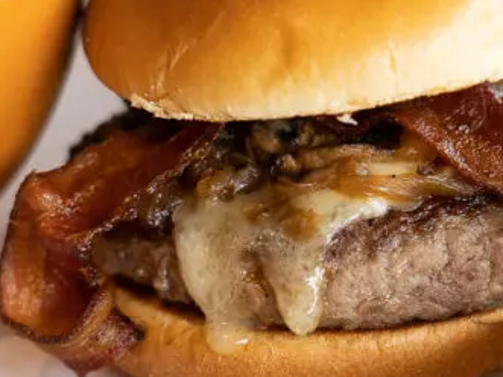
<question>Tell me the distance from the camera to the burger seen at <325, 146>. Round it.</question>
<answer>43 centimeters</answer>
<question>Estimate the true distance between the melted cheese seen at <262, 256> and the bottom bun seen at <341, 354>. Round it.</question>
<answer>3 centimeters</answer>
